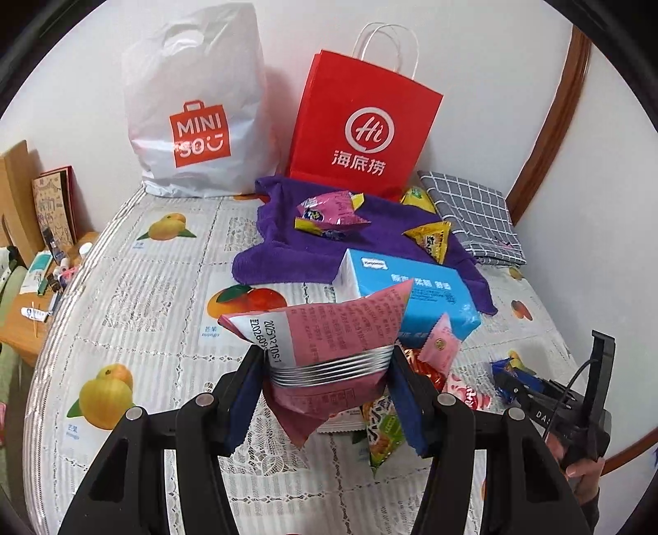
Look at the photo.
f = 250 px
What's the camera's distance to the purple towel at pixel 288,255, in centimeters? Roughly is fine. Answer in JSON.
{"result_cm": 27}

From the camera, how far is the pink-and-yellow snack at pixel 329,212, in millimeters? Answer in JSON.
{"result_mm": 331}

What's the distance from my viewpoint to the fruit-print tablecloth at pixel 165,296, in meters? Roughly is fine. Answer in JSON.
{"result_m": 0.23}

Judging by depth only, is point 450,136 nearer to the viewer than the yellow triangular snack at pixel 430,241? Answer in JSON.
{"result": false}

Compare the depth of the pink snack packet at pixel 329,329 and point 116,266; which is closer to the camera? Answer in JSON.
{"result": "pink snack packet at pixel 329,329"}

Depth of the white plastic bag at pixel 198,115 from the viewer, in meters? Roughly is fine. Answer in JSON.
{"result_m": 0.27}

